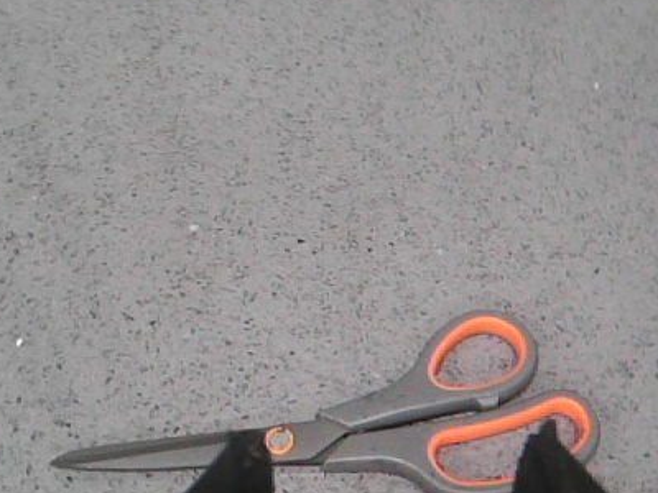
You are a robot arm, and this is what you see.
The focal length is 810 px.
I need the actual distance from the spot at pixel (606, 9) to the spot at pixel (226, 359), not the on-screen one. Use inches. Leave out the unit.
12.4
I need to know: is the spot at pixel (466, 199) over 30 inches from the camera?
No
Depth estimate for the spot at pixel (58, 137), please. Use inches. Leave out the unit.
16.1
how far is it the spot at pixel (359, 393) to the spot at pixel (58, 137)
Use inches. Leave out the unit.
7.9
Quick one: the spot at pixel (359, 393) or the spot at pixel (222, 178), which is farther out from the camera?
spot at pixel (222, 178)
